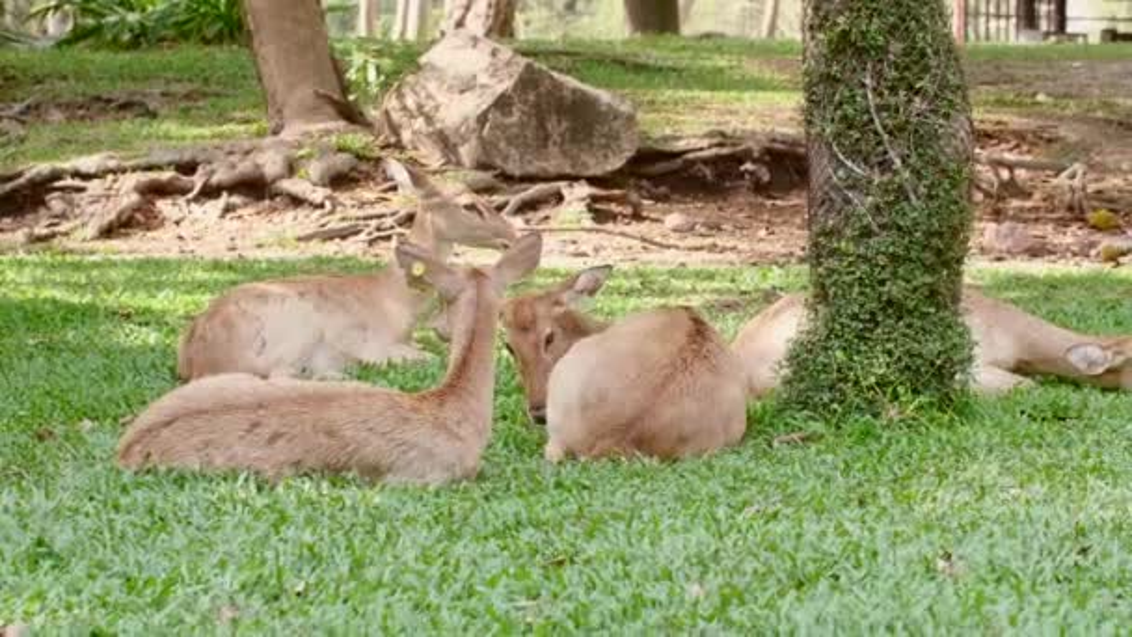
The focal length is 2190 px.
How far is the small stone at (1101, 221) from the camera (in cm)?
1690.6
